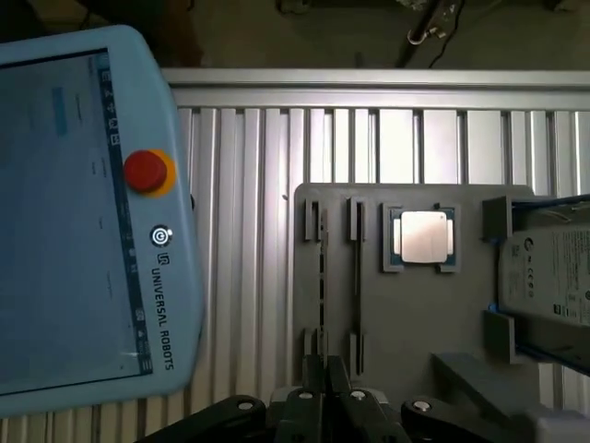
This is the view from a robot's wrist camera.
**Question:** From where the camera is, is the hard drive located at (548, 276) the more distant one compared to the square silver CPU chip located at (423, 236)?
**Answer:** no

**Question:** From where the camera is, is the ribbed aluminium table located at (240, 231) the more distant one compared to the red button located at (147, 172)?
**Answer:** yes

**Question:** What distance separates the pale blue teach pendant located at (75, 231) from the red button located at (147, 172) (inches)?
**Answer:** 3.3 inches

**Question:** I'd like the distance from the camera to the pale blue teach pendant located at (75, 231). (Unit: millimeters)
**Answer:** 288 millimeters

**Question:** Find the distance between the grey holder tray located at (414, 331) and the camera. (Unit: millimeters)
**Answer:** 304 millimeters

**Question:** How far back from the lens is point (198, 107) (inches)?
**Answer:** 12.9 inches

